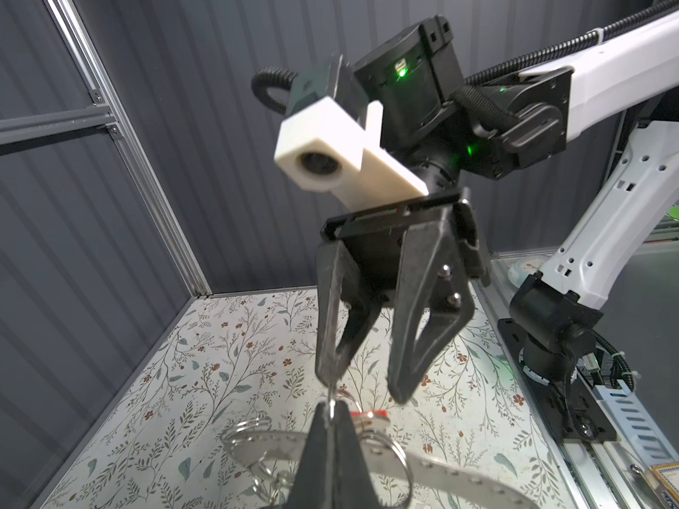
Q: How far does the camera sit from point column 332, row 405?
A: Close to 9.0 centimetres.
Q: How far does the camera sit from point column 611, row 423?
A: Close to 37.9 centimetres.
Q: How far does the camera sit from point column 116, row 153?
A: Close to 61.9 centimetres.
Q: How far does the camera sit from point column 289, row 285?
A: Close to 81.4 centimetres.
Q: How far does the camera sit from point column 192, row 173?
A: Close to 67.4 centimetres.
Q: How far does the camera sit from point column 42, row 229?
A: Close to 47.0 centimetres.
